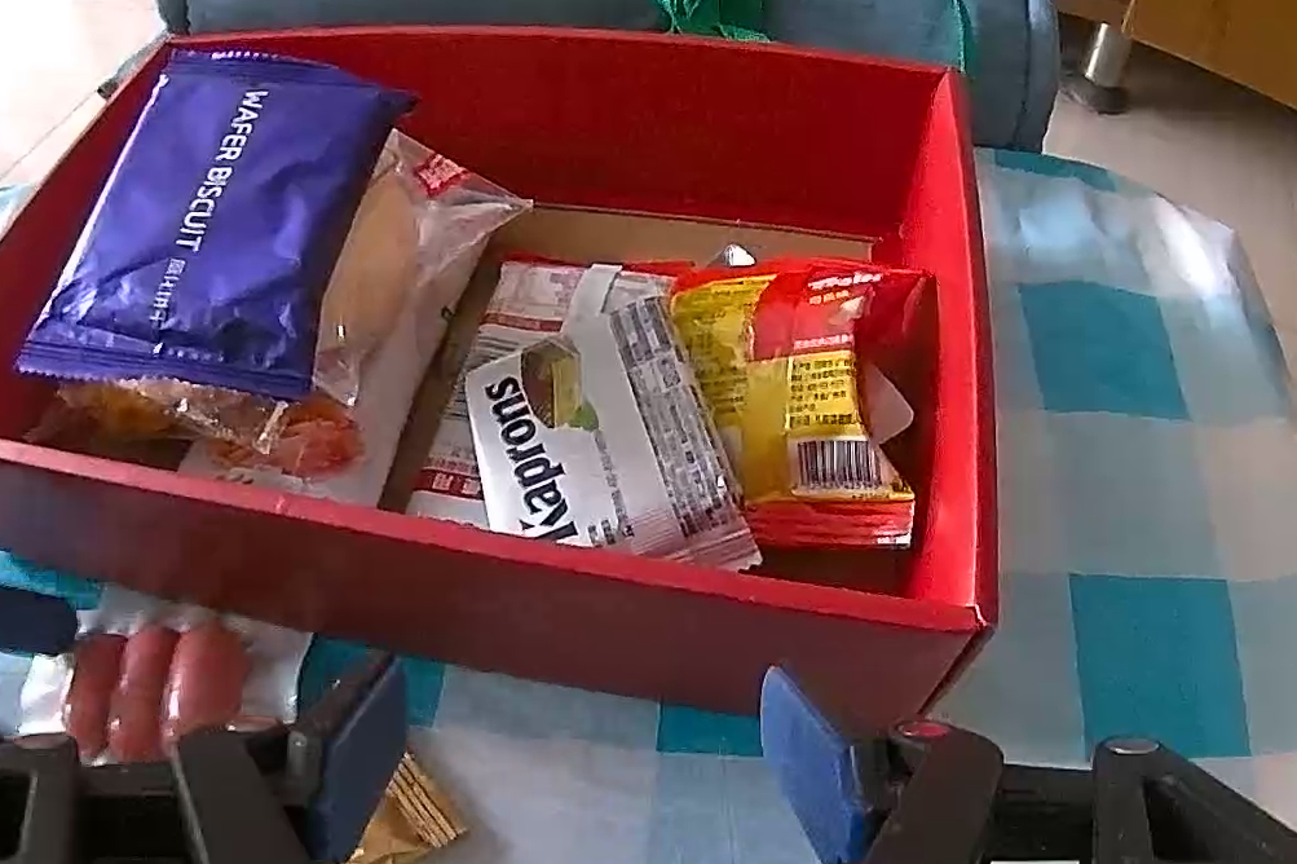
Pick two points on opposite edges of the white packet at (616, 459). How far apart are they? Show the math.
True span ≈ 5.8 cm
Opposite edges: (487, 504), (713, 427)
Apparent span = √((713 - 487)² + (504 - 427)²) = 239 px
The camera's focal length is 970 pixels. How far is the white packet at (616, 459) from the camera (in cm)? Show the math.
Distance = focal length · true span / apparent span = 970 · 5.8 / 239 = 23.5 cm
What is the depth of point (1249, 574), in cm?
23.3
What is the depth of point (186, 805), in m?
0.077
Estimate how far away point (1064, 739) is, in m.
0.216
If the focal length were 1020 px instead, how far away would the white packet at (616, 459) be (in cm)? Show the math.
Distance = focal length · true span / apparent span = 1020 · 5.8 / 239 = 24.8 cm
